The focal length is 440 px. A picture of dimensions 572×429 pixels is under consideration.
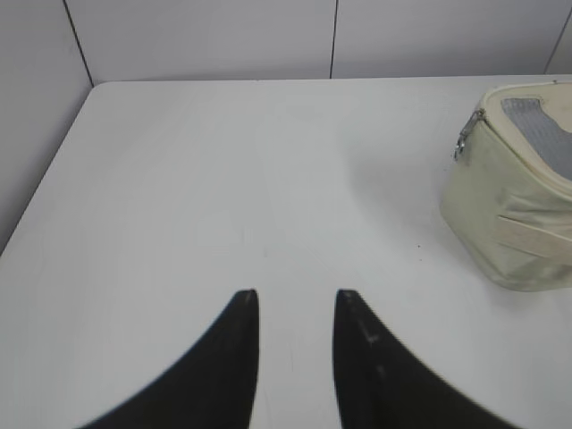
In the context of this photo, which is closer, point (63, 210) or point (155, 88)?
point (63, 210)

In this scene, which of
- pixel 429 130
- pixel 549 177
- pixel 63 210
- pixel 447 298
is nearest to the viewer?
pixel 549 177

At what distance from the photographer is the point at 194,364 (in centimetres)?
8.1

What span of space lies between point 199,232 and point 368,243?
18.5 cm

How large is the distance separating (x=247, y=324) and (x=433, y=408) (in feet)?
0.136

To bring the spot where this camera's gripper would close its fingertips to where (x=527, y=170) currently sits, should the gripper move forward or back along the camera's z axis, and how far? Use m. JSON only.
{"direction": "forward", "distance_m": 0.233}

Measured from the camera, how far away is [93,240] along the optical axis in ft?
1.572

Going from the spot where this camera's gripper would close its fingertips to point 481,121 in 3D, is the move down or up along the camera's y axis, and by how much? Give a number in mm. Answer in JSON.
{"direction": "up", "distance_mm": 105}

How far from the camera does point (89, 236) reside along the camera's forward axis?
484 millimetres

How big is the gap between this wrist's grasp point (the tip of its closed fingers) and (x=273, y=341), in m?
0.286

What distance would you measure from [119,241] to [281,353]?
21.8 cm

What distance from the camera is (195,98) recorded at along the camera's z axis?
692 mm

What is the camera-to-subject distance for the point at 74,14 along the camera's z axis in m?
0.648

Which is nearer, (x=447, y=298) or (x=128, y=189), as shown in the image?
(x=447, y=298)

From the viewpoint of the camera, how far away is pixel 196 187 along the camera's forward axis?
54.1 cm

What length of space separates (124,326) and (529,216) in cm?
36.7

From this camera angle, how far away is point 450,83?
718 millimetres

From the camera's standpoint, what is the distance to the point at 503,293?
42.6 centimetres

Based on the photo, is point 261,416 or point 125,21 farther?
point 125,21

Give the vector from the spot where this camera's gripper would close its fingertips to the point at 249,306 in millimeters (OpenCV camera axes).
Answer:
(-11, -10, -15)

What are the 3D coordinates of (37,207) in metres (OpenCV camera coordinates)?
(-0.290, 0.009, 0.518)

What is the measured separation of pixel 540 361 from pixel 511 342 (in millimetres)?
25

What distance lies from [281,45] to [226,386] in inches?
27.23

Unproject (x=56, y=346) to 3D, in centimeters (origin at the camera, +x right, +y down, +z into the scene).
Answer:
(-20.2, 12.9, 39.1)

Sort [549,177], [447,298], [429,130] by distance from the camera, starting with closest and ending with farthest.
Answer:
[549,177], [447,298], [429,130]

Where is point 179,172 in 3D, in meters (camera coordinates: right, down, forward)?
(-0.136, -0.034, 0.561)

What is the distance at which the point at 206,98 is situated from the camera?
69.4 cm
